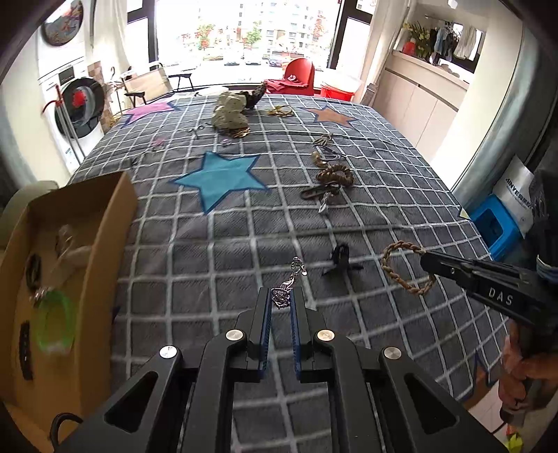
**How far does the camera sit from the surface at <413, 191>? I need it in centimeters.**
~31.1 centimeters

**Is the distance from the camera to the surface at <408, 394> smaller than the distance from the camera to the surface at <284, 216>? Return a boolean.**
True

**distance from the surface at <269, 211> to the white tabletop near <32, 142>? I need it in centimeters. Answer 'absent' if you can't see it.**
absent

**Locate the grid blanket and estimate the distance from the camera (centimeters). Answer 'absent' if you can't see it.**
<244, 244>, 21.5 centimeters

